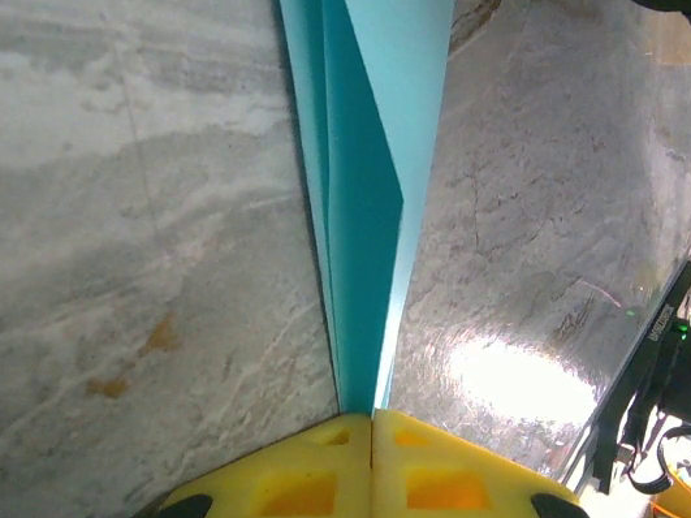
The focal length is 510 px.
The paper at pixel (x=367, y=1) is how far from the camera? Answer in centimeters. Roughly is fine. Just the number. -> 7
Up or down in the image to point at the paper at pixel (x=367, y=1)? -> up
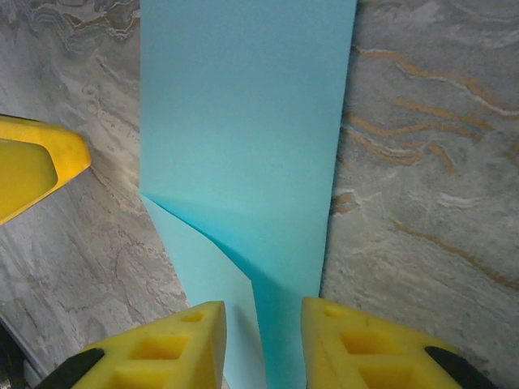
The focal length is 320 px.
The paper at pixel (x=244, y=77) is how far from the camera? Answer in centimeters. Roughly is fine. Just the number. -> 11
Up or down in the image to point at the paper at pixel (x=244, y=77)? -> up
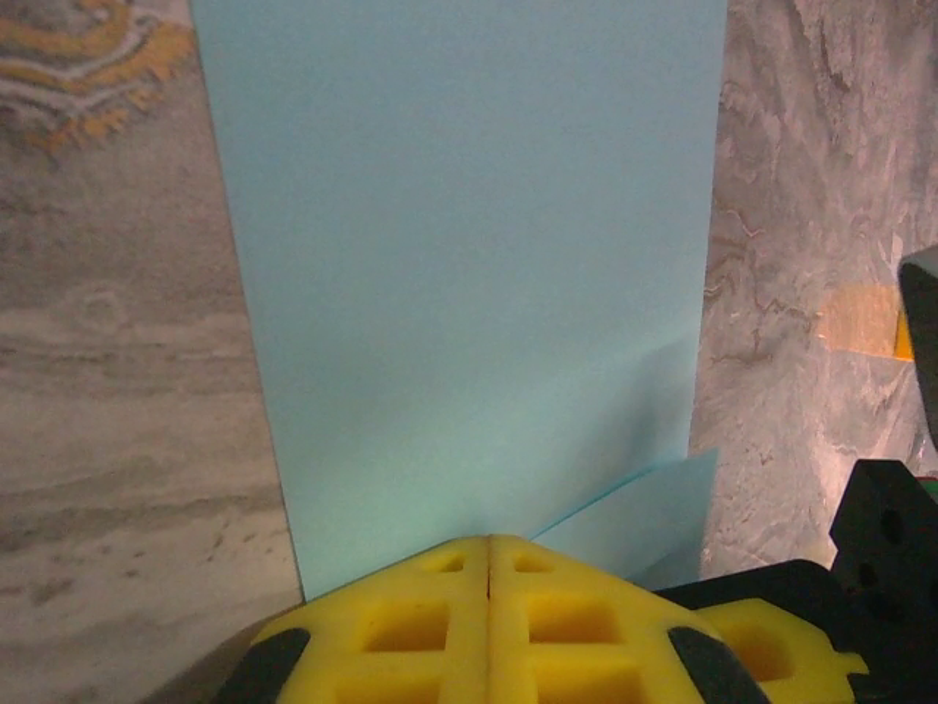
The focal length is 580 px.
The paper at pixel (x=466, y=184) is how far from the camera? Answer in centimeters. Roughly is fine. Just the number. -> 8
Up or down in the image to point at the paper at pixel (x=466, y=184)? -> up
